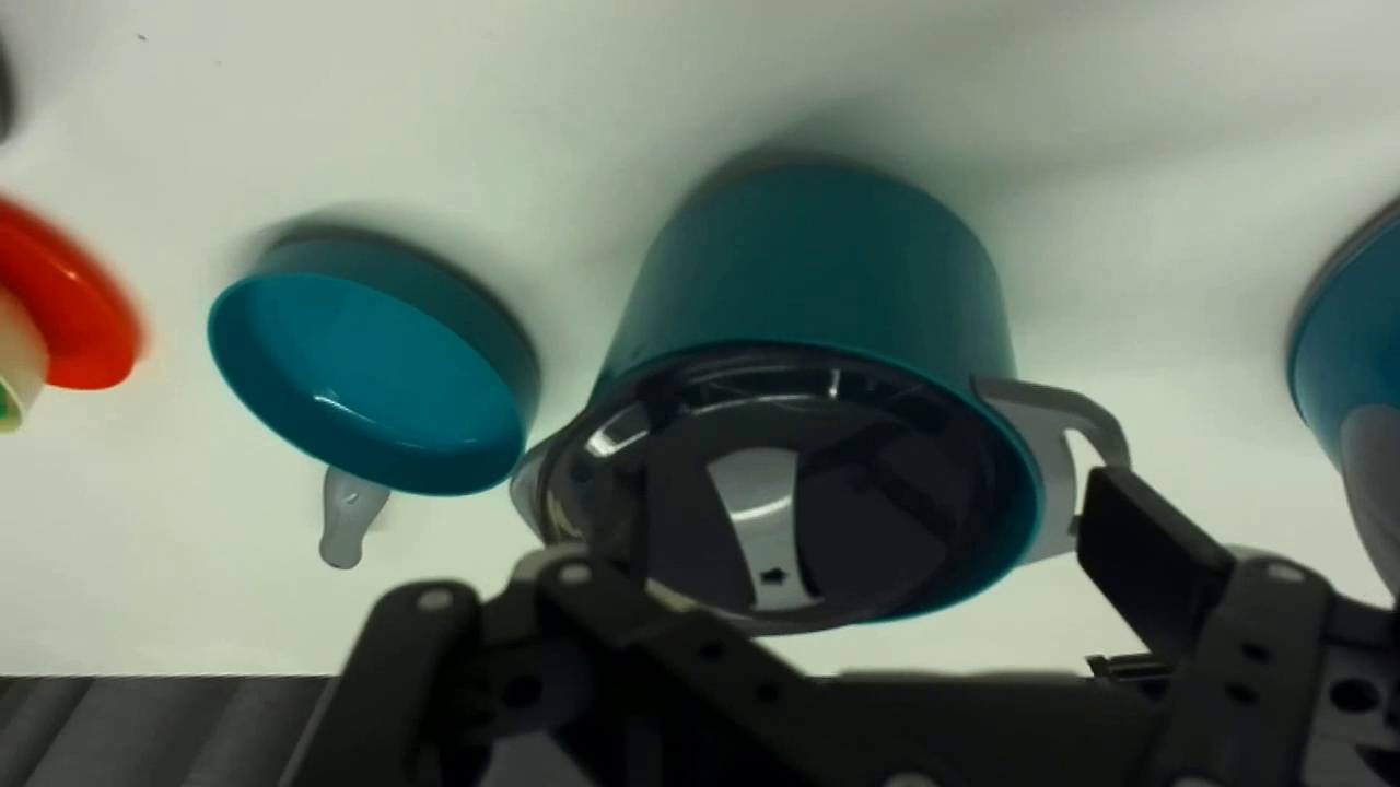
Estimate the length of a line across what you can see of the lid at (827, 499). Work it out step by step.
True span ≈ 10.9 cm
Edges: (596, 404), (1002, 571)
Span in the image = sqrt((1002 - 596)^2 + (571 - 404)^2) = 439 px
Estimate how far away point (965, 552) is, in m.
0.20
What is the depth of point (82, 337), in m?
0.32
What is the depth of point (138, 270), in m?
0.29
